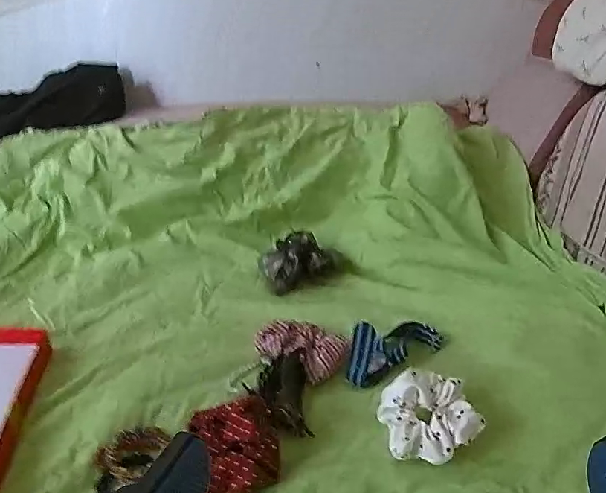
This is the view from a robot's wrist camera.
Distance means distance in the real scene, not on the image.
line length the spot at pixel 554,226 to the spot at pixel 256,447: 560 mm.
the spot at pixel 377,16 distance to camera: 885 mm.
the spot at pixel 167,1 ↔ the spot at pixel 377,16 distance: 452 mm.
